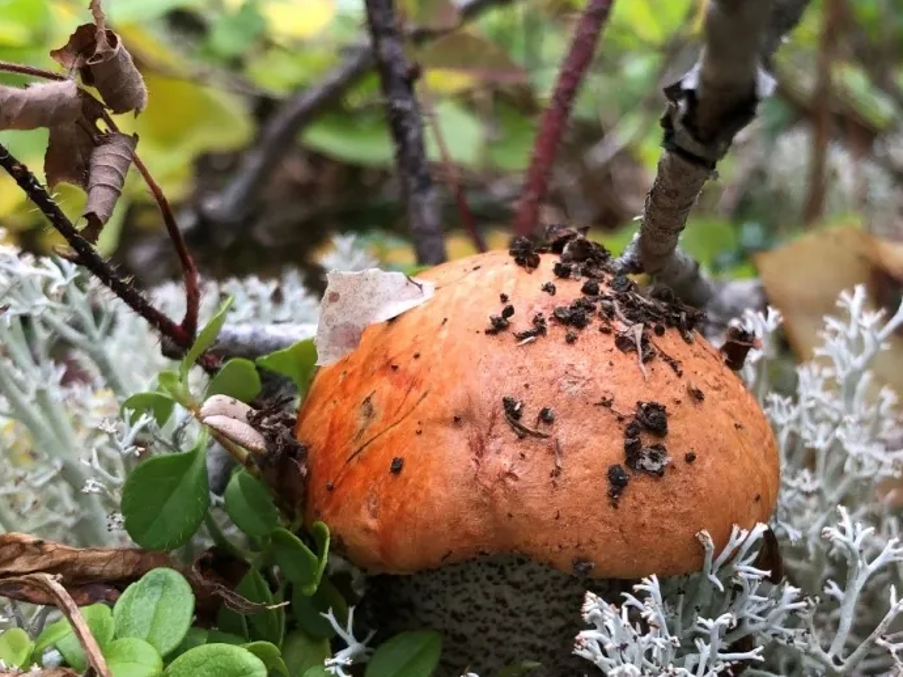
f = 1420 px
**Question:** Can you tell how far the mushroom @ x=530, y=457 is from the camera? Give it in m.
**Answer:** About 0.178 m.

